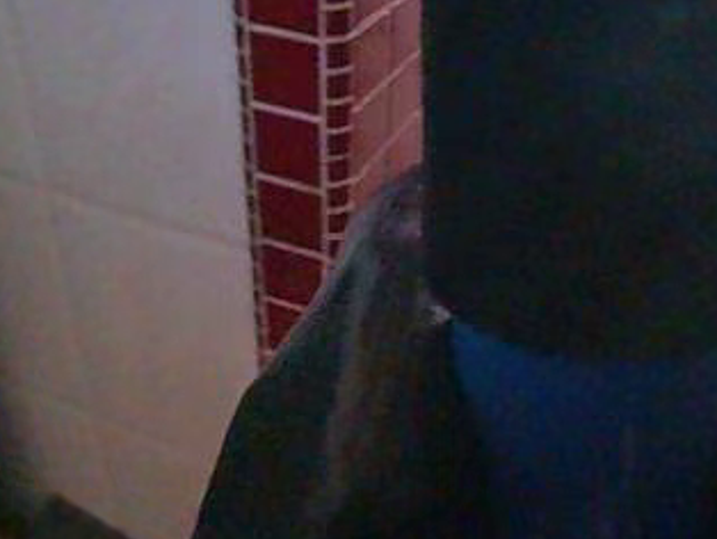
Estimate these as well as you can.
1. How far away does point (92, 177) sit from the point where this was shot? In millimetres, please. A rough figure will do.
around 681 mm
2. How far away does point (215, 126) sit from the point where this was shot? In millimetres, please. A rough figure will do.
around 592 mm
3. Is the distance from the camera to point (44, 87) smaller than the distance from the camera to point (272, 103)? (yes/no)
no
